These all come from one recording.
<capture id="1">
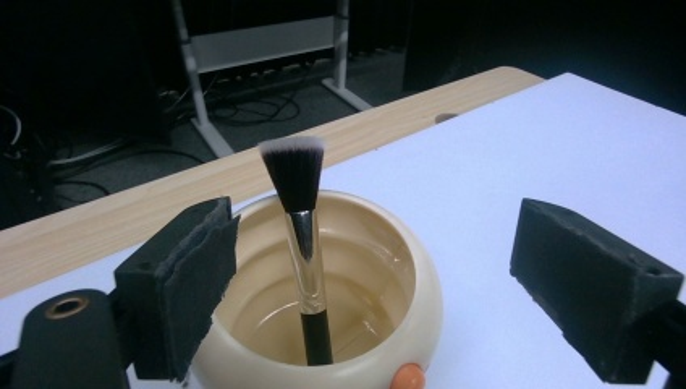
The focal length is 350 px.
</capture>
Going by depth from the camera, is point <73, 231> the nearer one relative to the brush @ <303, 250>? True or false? False
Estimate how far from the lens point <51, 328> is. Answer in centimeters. 5.3cm
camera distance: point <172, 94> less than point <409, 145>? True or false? False
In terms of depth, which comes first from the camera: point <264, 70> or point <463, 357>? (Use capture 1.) Point <463, 357>
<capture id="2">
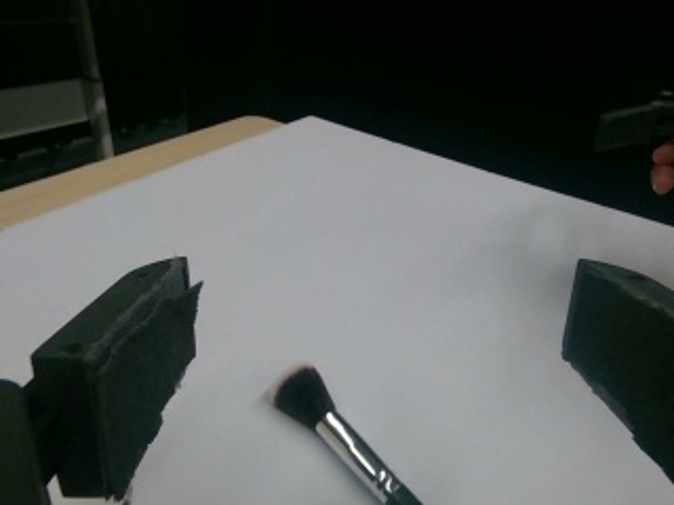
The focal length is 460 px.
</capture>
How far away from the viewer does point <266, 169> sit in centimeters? 48.0cm
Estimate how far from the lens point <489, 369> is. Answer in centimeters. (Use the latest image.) 28.0cm
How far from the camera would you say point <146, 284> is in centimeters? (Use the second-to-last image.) 6.1cm
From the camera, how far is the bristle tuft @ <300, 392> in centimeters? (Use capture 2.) 23.0cm
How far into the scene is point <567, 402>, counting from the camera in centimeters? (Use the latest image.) 26.4cm
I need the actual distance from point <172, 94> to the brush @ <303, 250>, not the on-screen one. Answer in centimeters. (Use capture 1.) 197.3cm
